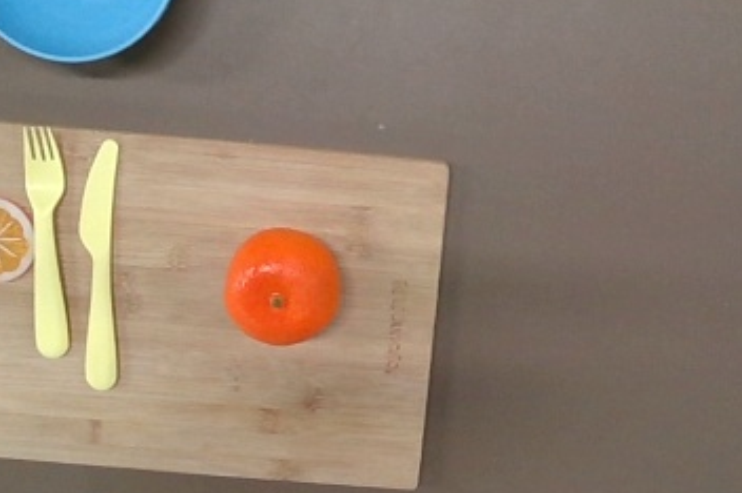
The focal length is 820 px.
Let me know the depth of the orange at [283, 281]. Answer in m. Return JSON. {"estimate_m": 0.507}
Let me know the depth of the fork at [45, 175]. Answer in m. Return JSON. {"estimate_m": 0.544}
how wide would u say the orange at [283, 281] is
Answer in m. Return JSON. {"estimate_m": 0.072}
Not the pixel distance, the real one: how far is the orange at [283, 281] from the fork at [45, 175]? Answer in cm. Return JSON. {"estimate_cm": 18.3}
